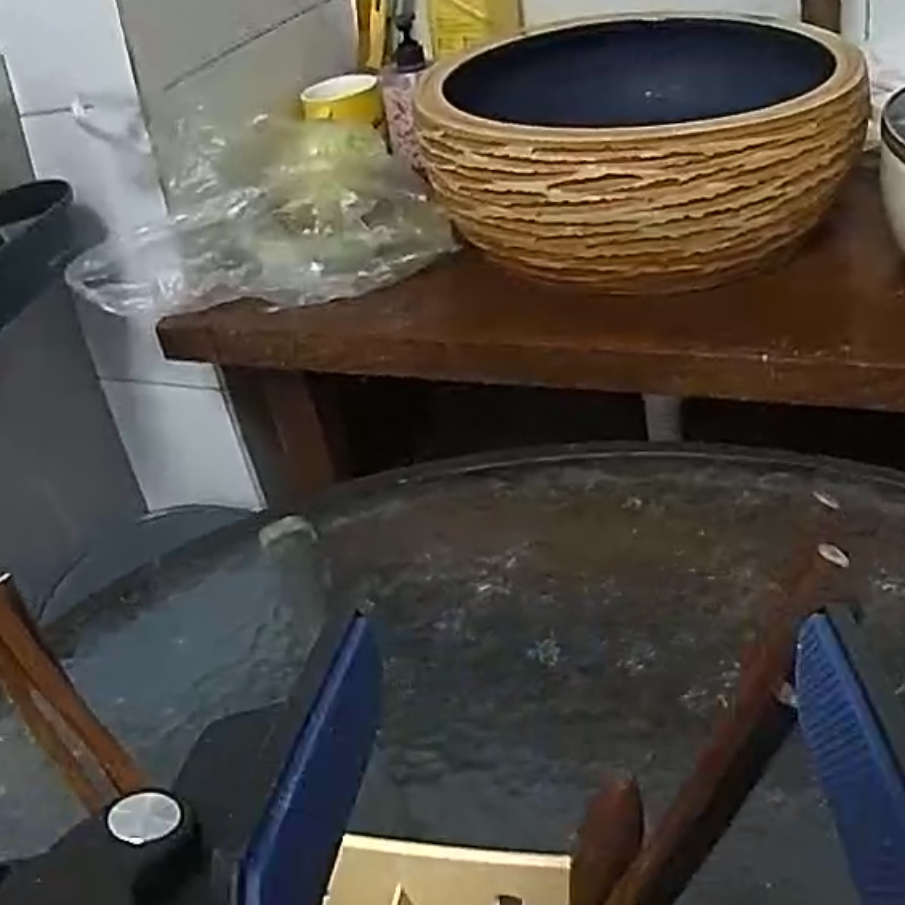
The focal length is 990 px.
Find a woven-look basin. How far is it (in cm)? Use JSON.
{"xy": [599, 149], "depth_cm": 66.5}
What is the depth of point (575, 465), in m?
0.60
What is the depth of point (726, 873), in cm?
36.6
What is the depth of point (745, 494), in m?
0.57
